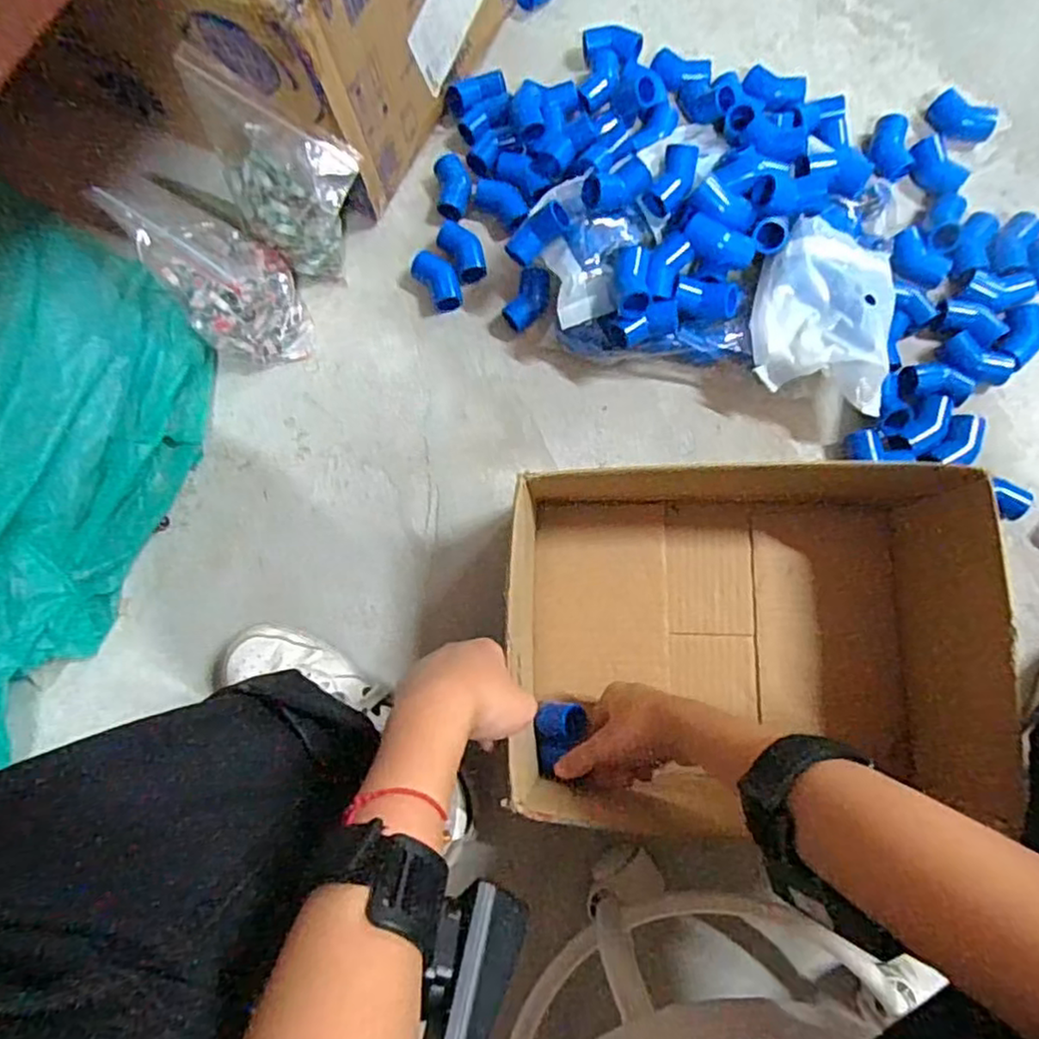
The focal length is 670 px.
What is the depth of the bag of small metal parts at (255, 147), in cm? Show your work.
Edges: (184, 42), (339, 278)
Actual size ≈ 22.7 cm
Size in pixels = √((339 - 184)² + (278 - 42)²) = 282 px
Depth = focal length × actual size / size in pixels = 670 × 22.7 / 282 = 53.9 cm
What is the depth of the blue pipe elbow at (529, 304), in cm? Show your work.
Edges: (544, 269), (514, 331)
Actual size ≈ 6.0 cm
Size in pixels = √((544 - 514)² + (331 - 269)²) = 69 px
Depth = focal length × actual size / size in pixels = 670 × 6.0 / 69 = 58.3 cm
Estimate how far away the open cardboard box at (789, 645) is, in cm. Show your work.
Edges: (505, 649), (1015, 649)
Actual size ≈ 36.4 cm
Size in pixels = 1015 - 505 = 510 px
Depth = focal length × actual size / size in pixels = 670 × 36.4 / 510 = 47.8 cm
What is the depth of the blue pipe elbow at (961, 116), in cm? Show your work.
Edges: (928, 104), (992, 134)
Actual size ≈ 6.1 cm
Size in pixels = √((992 - 928)² + (134 - 104)²) = 71 px
Depth = focal length × actual size / size in pixels = 670 × 6.1 / 71 = 57.6 cm
